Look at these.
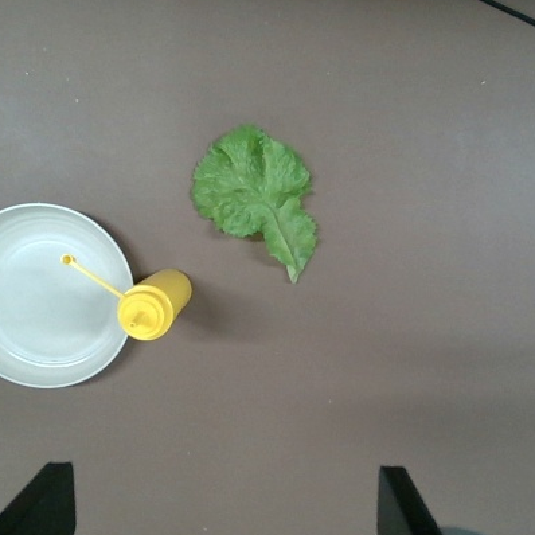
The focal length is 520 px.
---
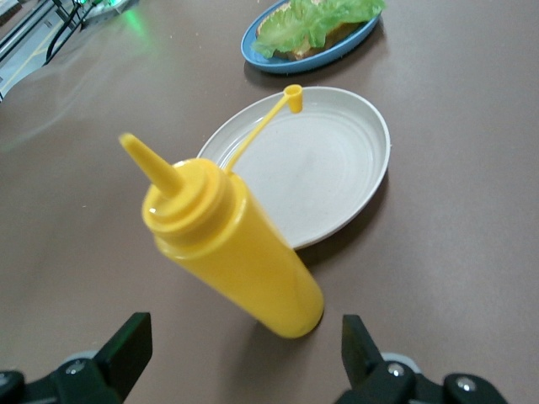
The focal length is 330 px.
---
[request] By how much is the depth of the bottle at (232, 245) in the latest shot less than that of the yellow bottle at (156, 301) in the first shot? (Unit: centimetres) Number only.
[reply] 29.4
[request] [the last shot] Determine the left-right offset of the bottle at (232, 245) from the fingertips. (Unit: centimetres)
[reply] left: 0.5
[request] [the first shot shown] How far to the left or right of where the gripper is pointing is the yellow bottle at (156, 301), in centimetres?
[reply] left: 7.5
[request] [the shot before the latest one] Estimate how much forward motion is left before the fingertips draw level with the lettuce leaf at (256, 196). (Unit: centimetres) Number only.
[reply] 40.1
